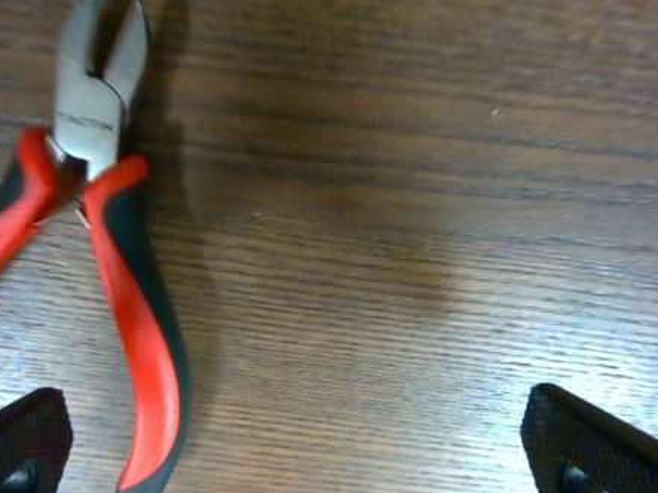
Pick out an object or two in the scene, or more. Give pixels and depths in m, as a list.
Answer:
- bench (447, 196): 0.104 m
- red-handled pliers (91, 150): 0.086 m

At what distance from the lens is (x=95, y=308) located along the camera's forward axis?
106 millimetres

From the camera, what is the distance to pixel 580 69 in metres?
0.10

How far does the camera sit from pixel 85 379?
11.1cm

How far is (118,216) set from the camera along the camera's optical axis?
8.8 centimetres

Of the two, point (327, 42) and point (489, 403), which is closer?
point (327, 42)

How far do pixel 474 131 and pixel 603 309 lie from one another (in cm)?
5.3

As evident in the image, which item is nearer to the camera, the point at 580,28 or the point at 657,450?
the point at 657,450

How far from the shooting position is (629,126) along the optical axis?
0.10 meters

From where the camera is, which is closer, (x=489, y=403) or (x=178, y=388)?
(x=178, y=388)

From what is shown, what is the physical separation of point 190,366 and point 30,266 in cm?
4.2

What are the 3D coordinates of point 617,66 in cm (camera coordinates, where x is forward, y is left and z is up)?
(9.9, -5.7, 3.6)

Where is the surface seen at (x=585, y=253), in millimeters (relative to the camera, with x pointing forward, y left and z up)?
(111, -57, -1)

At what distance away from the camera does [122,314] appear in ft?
0.30

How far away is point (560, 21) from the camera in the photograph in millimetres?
95

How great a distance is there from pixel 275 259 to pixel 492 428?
7.0 cm

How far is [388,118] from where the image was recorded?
98 mm

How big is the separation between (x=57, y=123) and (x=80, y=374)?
6.0 centimetres
